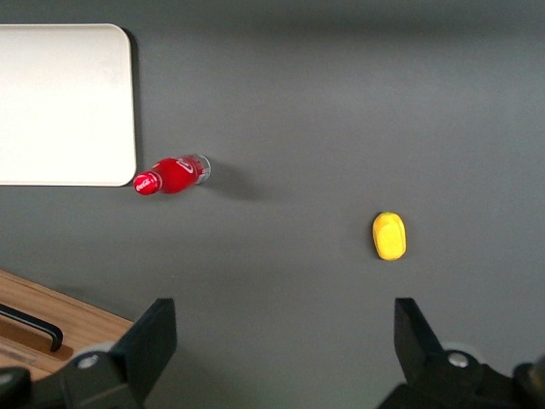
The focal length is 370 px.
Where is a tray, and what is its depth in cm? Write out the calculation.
Pixel: (57, 105)
Opposite edges: (63, 24), (63, 185)
Apparent span = 185 - 24 = 161 px
Real span: about 26.9 cm
Depth = focal length * real span / apparent span = 370 * 26.9 / 161 = 61.8 cm
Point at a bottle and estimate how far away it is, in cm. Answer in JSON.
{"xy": [173, 175], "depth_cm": 49.9}
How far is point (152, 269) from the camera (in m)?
0.657
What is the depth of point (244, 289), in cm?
65.7
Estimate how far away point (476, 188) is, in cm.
62.2
